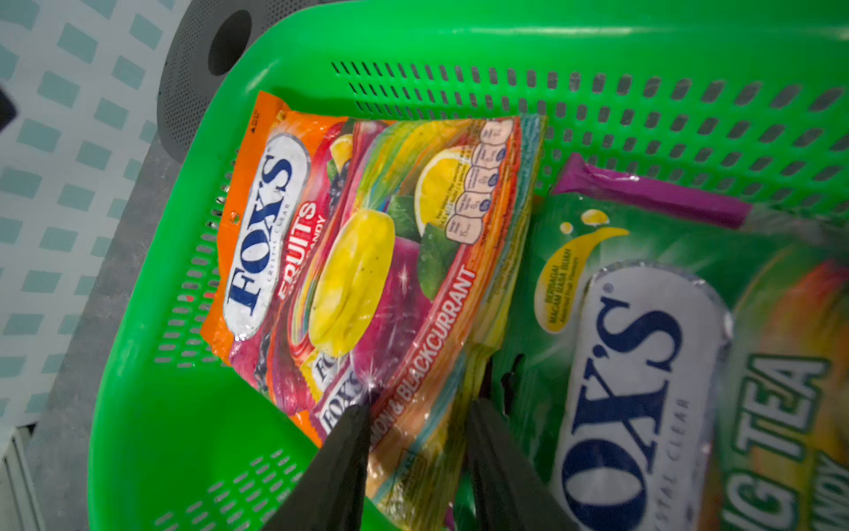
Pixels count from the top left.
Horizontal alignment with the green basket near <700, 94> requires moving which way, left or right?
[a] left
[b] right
[b] right
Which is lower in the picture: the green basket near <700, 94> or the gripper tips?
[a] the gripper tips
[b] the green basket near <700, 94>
[a] the gripper tips
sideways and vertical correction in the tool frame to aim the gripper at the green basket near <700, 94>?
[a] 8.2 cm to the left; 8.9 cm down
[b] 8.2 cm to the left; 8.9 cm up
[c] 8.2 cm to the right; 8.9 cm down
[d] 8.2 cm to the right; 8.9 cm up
[d] 8.2 cm to the right; 8.9 cm up
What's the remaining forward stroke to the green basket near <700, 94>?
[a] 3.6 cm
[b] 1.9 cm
[a] 3.6 cm
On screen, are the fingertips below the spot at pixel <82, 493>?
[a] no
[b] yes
[a] no
